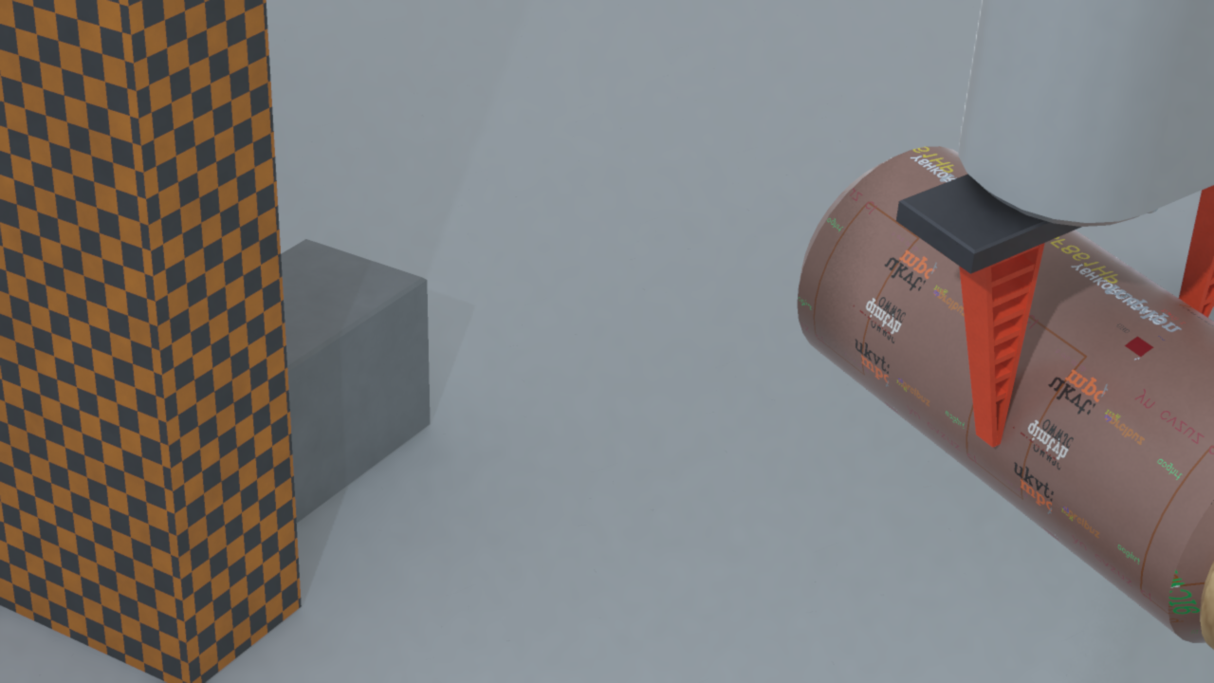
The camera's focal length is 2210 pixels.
> Give me the depth of point <378, 177>. Answer in cm.
326 centimetres
> From where this photo was taken, how far away is point <497, 655> (cm)?
228 centimetres
> Check whether the distance from the camera to point <414, 33> is below 280 centimetres. (yes/no)
no
> Give me the depth of point <569, 321>. Answer in cm.
290 centimetres
